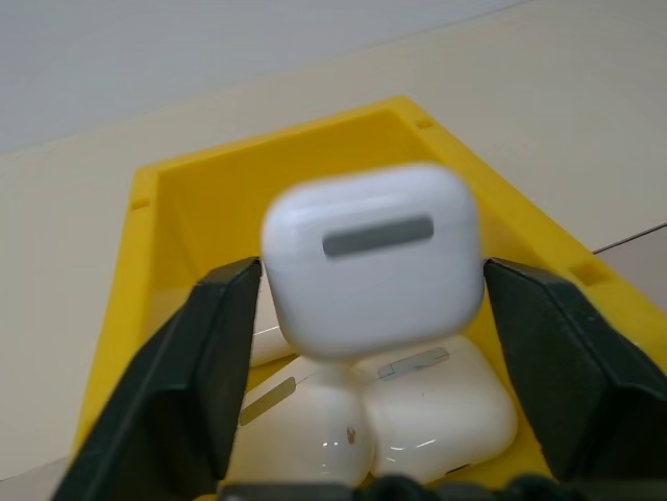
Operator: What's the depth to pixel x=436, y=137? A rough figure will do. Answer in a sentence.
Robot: That's 0.15 m.
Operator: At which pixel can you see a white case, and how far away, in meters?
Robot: x=372, y=261, 0.09 m
